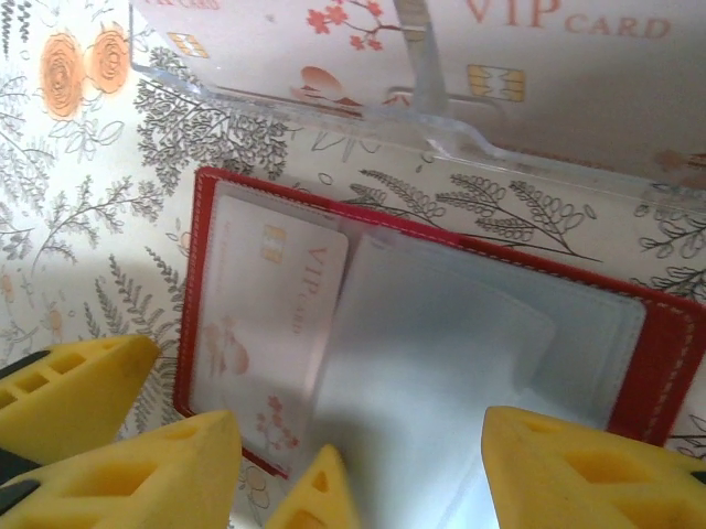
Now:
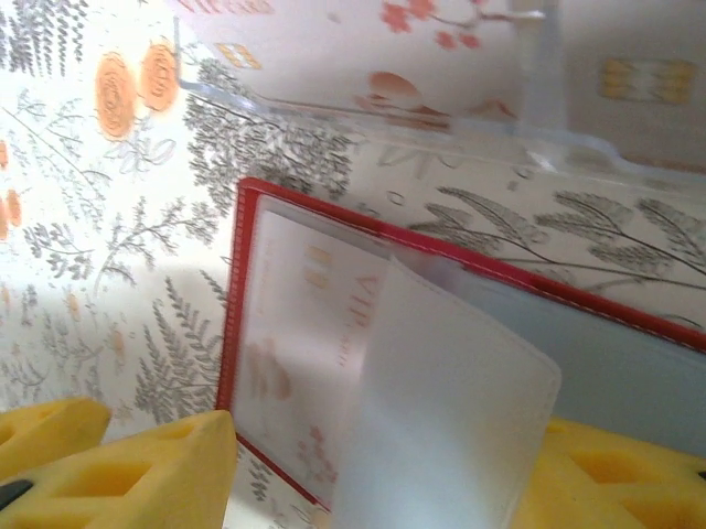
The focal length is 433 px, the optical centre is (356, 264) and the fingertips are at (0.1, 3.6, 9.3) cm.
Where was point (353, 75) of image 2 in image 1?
[288, 68]
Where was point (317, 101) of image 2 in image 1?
[258, 90]
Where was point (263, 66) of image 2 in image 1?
[210, 56]
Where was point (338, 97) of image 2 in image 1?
[276, 87]
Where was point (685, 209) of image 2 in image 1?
[543, 189]
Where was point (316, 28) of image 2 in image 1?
[255, 25]
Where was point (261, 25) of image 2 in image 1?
[209, 19]
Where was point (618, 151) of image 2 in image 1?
[486, 138]
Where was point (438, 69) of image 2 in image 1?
[354, 67]
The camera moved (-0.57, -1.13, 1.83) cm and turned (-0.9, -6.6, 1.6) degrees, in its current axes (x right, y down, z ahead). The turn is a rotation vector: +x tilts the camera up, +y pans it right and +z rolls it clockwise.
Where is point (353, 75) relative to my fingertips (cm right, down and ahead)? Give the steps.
Same point in image 1: (288, 68)
Lens distortion: small
Corrected for the turn = (288, 68) rotated by (0.9, 6.6, -1.6) degrees = (333, 63)
Parallax in x = 333 - 353 = -20 px
Pixels from centre = 333 - 356 = -23 px
Depth = (focal length × move right - pixels from centre × move ahead) / parallax = (433 × (-0.57) - (-23) × 1.83) / (-20) = (-246.81 - (-42.09)) / (-20) = -204.72 / (-20) = 10.2 cm
Right of the camera = (x - centre x) × depth / focal length = (353 - 356) × 10.2 / 433 = -0.1 cm
Down from the camera = (y - centre y) × depth / focal length = (75 - 264) × 10.2 / 433 = -4.5 cm
Offset = (right, down, depth) - fingertips = (-0.1, -4.5, 10.2) - (0.1, 3.6, 9.3) = (-0.2, -8.1, 0.9) cm
Between the fingers? no
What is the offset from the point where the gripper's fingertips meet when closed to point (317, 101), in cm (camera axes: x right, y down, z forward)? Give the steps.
Same point in image 1: (258, 90)
Lens distortion: small
Corrected for the turn = (258, 90) rotated by (0.9, 6.6, -1.6) degrees = (304, 88)
Parallax in x = 304 - 317 = -13 px
Pixels from centre = 304 - 356 = -52 px
Depth = (focal length × move right - pixels from centre × move ahead) / parallax = (433 × (-0.57) - (-52) × 1.83) / (-13) = (-246.81 - (-95.16)) / (-13) = -151.65 / (-13) = 11.7 cm
Right of the camera = (x - centre x) × depth / focal length = (317 - 356) × 11.7 / 433 = -1.1 cm
Down from the camera = (y - centre y) × depth / focal length = (101 - 264) × 11.7 / 433 = -4.4 cm
Offset = (right, down, depth) - fingertips = (-1.1, -4.4, 11.7) - (0.1, 3.6, 9.3) = (-1.2, -8.0, 2.4) cm
Between the fingers? no
